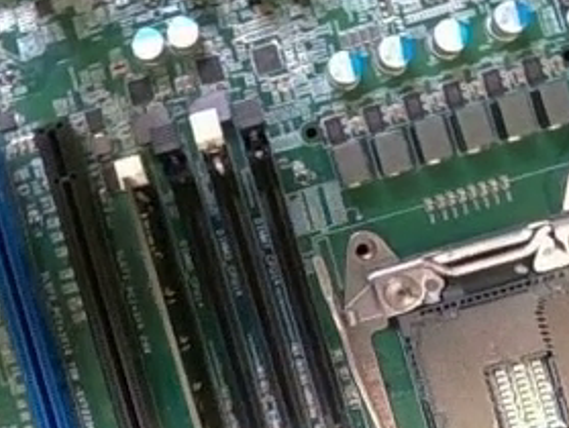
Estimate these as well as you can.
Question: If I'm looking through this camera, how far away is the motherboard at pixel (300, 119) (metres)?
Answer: Its depth is about 0.210 m.

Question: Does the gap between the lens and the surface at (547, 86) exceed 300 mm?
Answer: nope

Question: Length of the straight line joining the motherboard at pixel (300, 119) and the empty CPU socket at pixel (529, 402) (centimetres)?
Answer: About 9.2 cm, straight-line.

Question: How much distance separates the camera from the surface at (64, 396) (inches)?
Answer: The surface at (64, 396) sits about 7.8 in away.

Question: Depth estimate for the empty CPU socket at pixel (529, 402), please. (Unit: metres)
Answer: Roughly 0.208 m from the viewpoint.

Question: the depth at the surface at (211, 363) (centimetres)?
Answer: It's about 20.5 cm away.

